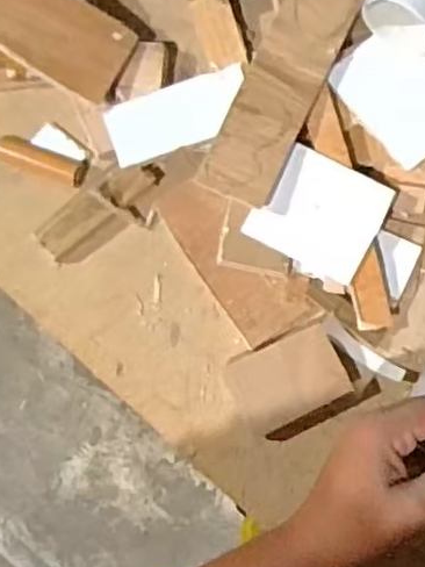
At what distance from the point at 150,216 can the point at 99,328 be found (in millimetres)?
87

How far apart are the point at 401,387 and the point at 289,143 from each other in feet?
0.60

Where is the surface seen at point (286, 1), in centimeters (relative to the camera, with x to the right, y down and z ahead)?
(5.4, -19.3, 50.2)

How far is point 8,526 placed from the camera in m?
1.26

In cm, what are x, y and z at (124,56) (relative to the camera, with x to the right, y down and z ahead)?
(-5.8, -15.6, 51.4)

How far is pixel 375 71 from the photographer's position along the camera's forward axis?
603 mm

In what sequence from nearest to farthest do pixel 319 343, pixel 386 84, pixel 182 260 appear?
pixel 319 343, pixel 182 260, pixel 386 84

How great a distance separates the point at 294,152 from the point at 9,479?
1.02m

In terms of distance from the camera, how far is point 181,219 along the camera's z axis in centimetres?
49.7

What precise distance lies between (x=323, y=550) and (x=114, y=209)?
27.8cm

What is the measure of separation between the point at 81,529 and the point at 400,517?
1027 mm

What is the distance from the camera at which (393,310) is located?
45.7cm

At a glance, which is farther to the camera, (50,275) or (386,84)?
(386,84)

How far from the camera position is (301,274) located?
1.540 ft

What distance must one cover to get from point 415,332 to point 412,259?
0.05m

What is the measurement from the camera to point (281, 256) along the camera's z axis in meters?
0.47

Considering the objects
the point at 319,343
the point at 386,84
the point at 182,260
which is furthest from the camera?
the point at 386,84

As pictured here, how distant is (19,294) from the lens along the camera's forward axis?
50.3 cm

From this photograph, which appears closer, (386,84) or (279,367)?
(279,367)

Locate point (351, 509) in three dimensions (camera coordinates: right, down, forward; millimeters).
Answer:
(74, 121, 345)

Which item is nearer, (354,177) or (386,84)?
(354,177)

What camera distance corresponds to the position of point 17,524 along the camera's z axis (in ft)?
4.15

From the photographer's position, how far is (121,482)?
4.090ft
